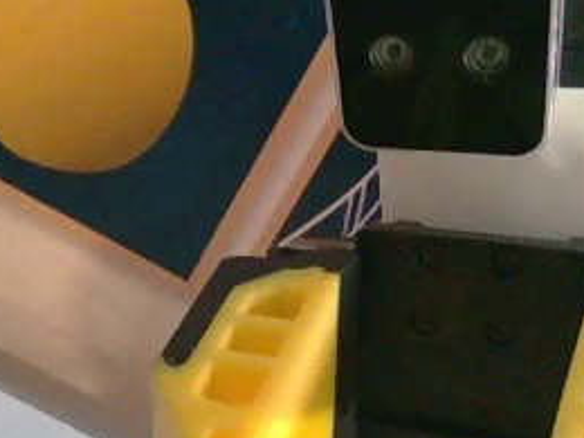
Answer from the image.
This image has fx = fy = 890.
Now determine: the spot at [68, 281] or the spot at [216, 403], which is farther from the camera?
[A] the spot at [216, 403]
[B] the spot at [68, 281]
[B] the spot at [68, 281]

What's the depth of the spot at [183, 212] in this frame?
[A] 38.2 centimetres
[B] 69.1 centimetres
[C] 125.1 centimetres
[B] 69.1 centimetres

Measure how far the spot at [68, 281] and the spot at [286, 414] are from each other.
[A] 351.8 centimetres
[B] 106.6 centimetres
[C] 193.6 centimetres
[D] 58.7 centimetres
[D] 58.7 centimetres

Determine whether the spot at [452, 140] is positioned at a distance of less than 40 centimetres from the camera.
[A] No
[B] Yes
[B] Yes

